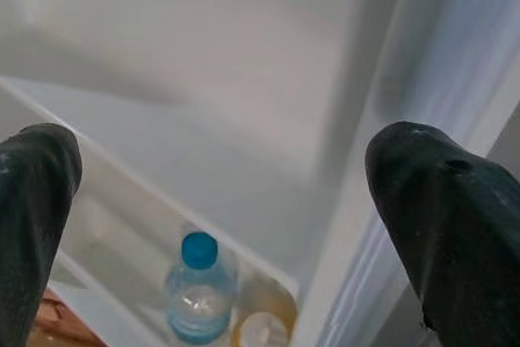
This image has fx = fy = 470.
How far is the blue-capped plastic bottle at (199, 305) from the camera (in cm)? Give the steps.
Real size ≈ 6.1 cm
Edge pixels: (167, 305), (231, 305)
Apparent size = 231 − 167 = 64 px
Depth = focal length × real size / apparent size = 470 × 6.1 / 64 = 44.8 cm
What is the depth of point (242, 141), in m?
0.308
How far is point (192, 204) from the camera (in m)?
0.279
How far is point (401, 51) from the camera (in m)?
0.130
